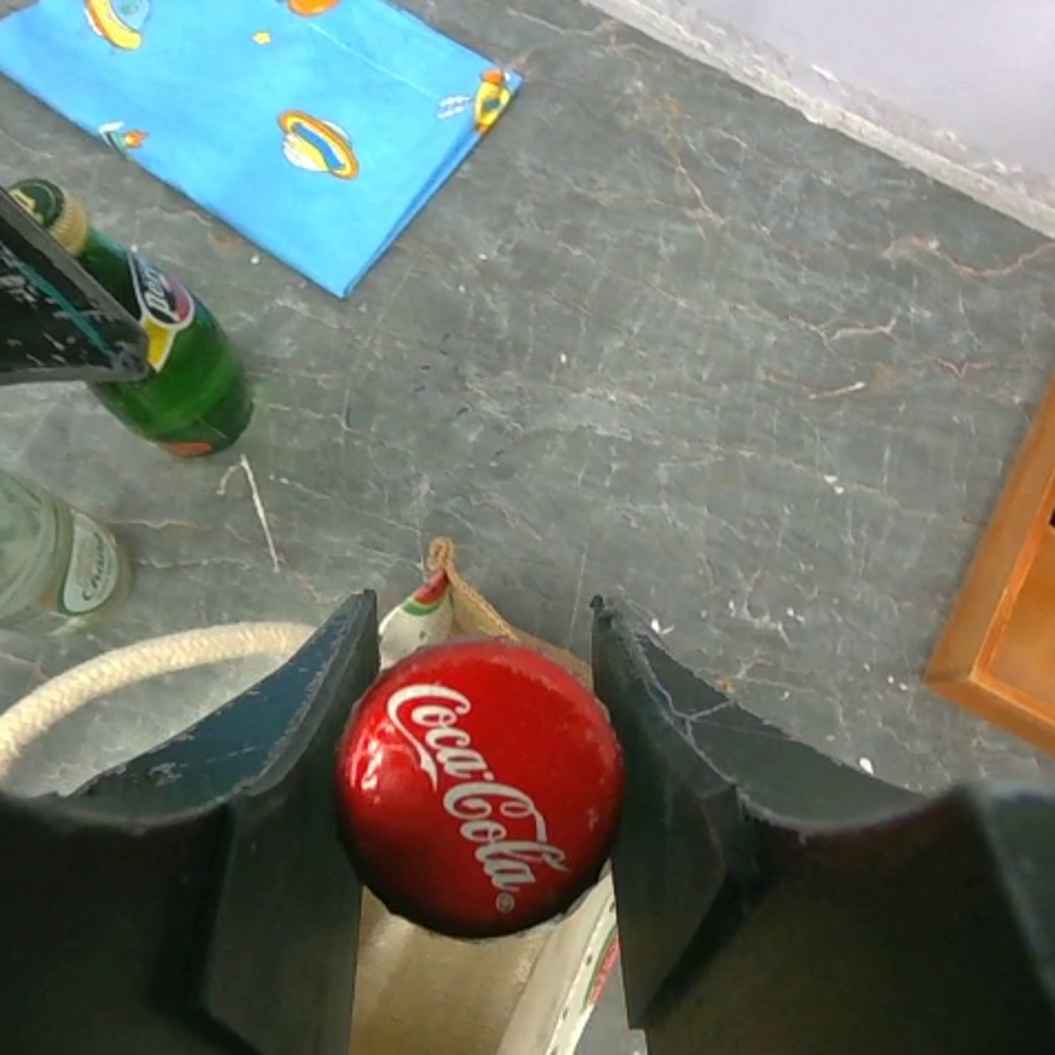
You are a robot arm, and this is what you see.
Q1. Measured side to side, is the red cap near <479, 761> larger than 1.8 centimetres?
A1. yes

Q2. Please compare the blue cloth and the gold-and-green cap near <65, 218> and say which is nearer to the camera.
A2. the gold-and-green cap

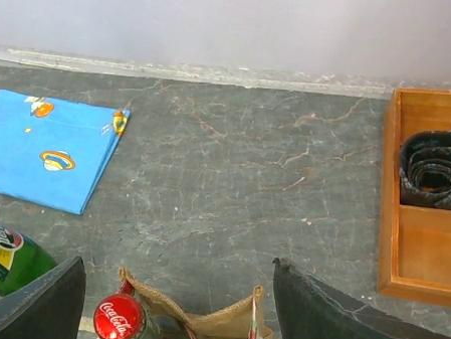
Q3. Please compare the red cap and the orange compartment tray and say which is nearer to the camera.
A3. the red cap

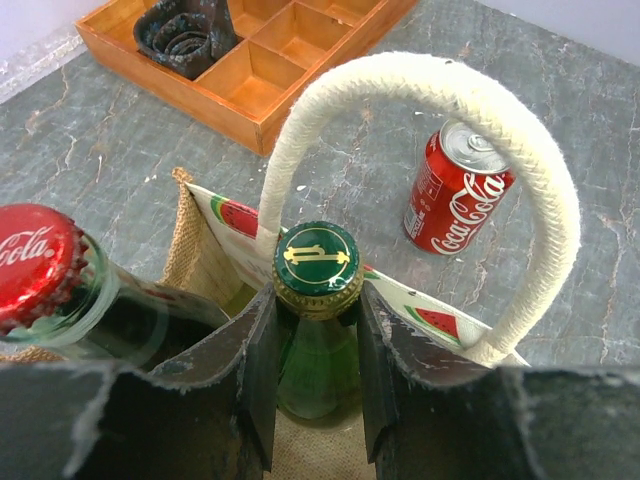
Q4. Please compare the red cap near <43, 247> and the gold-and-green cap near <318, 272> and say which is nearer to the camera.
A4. the red cap

